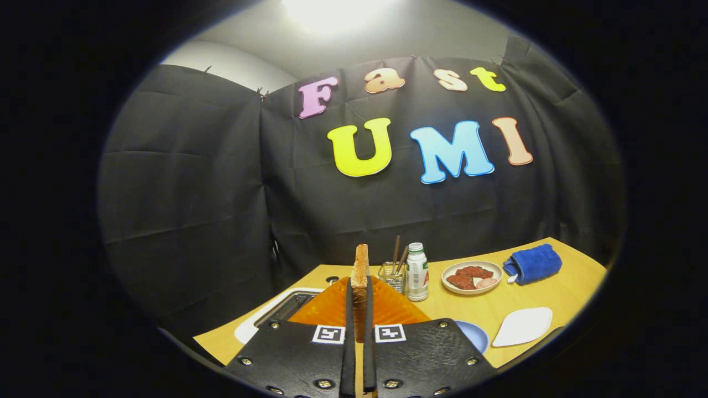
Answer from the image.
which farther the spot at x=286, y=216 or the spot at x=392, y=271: The spot at x=286, y=216
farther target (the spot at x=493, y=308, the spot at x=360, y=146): The spot at x=360, y=146
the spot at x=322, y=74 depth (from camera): 87 centimetres
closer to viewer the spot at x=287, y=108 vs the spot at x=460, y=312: The spot at x=460, y=312
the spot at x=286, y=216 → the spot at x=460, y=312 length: 93 centimetres
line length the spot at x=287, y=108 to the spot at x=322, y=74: 36 centimetres
